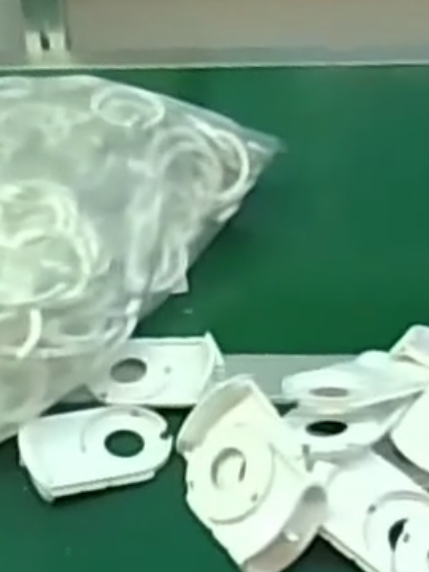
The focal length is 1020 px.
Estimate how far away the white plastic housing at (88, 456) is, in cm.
57.6
